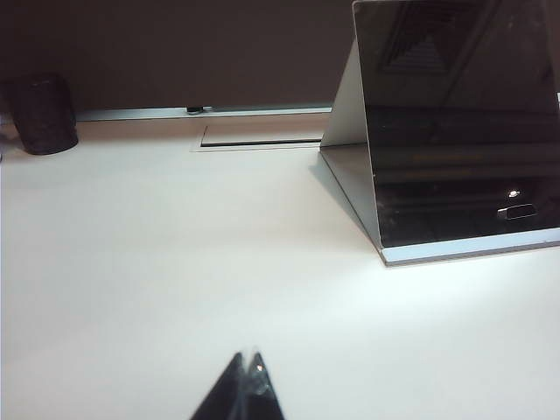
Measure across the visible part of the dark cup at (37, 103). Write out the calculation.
Physical size: about 10.4 cm
Edge pixels: (31, 75), (50, 153)
Size in pixels = sqrt((50 - 31)^2 + (153 - 75)^2) = 80 px
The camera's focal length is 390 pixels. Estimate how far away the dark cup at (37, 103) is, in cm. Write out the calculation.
Depth = focal length * physical size / size in pixels = 390 * 10.4 / 80 = 50.7 cm
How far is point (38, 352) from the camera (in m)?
0.26
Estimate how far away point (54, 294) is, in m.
0.31
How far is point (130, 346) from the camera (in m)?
0.27
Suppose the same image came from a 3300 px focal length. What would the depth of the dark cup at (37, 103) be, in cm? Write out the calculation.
Depth = focal length * physical size / size in pixels = 3300 * 10.4 / 80 = 429.0 cm
